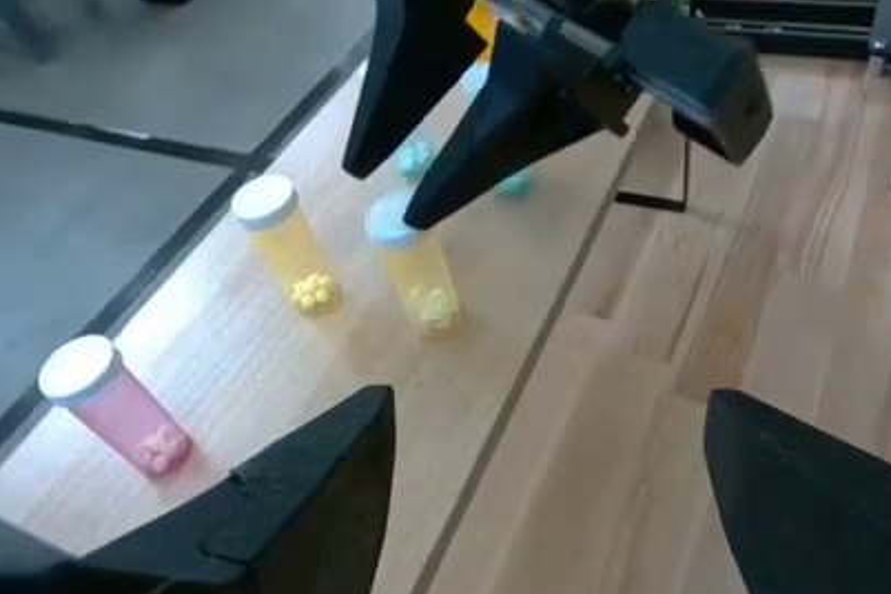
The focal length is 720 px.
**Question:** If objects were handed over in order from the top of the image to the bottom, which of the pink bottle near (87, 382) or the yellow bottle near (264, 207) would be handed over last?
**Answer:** The pink bottle

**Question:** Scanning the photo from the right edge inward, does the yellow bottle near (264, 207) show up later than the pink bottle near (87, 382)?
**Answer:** No

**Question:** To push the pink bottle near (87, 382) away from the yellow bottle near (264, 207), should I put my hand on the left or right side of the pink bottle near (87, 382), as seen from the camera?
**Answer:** Right

